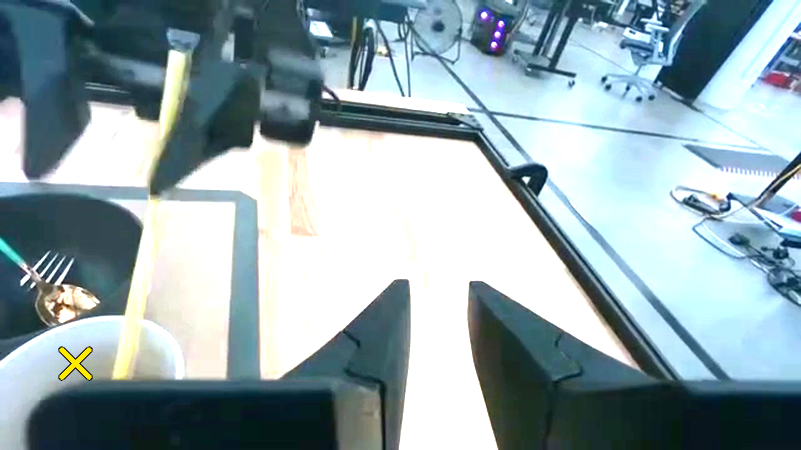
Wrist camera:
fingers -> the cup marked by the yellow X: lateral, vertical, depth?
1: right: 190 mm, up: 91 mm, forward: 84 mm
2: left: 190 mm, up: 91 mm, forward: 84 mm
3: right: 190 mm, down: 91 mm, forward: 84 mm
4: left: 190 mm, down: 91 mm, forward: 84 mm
4
